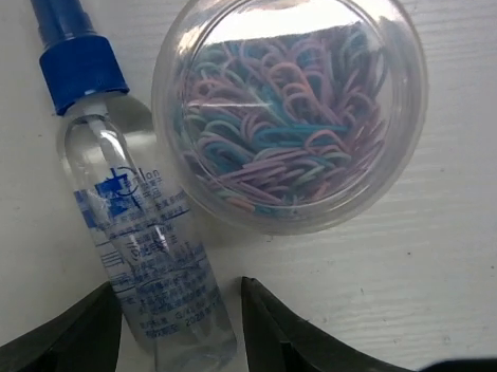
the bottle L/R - Left.
